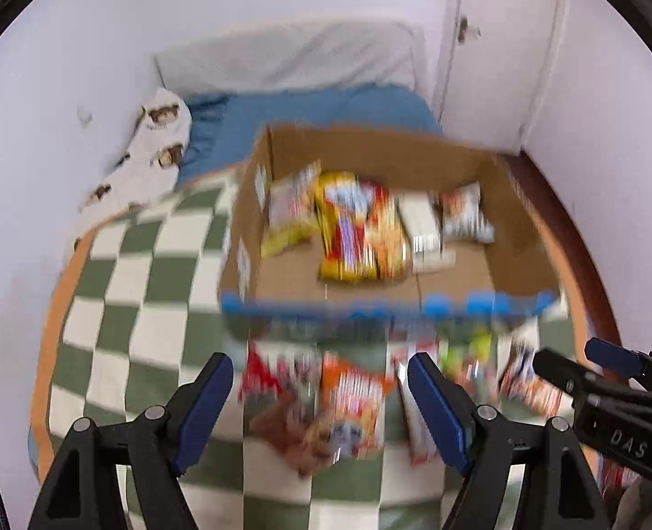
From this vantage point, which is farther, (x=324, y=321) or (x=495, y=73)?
(x=495, y=73)

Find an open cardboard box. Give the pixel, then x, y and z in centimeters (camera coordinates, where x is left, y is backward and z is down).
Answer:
[516,262], at (-24.7, -30.1, -0.7)

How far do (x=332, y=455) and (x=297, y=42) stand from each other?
5.584 feet

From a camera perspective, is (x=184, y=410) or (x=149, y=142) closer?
(x=184, y=410)

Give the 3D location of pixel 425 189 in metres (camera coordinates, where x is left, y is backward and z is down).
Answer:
(-0.158, -0.413, -0.120)

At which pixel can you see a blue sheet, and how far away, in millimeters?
(298, 112), 1212 millimeters

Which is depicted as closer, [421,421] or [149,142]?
[421,421]

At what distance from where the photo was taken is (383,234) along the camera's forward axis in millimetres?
329

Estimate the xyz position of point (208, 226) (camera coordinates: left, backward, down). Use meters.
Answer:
(0.163, -0.360, -0.055)

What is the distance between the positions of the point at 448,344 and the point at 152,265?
1.310ft

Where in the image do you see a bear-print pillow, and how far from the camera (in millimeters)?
[153, 153], 997 millimeters

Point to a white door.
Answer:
(495, 58)

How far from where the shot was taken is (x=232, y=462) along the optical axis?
0.775 ft

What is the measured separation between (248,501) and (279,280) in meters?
0.268

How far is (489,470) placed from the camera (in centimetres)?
4.6

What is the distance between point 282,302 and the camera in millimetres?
314

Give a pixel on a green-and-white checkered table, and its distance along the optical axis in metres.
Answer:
(144, 298), 0.313 metres

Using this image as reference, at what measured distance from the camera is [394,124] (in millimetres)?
1126

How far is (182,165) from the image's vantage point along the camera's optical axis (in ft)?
3.453

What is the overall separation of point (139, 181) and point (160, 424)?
3.826ft

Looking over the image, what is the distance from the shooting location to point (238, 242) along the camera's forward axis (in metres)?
0.262

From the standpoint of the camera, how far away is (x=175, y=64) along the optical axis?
1.149 meters
